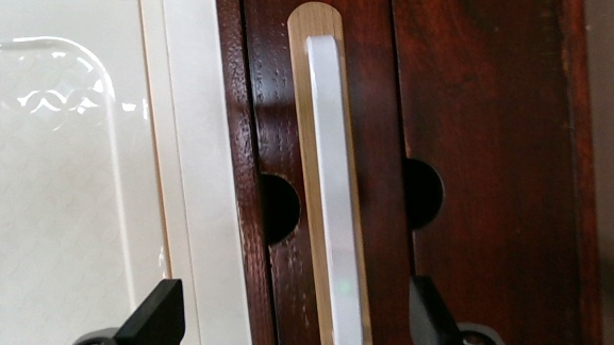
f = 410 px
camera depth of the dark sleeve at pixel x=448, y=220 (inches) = Dark sleeve not visible.
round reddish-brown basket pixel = No round reddish-brown basket in view.
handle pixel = x=333, y=193
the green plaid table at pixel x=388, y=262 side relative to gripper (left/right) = Can't see any green plaid table.
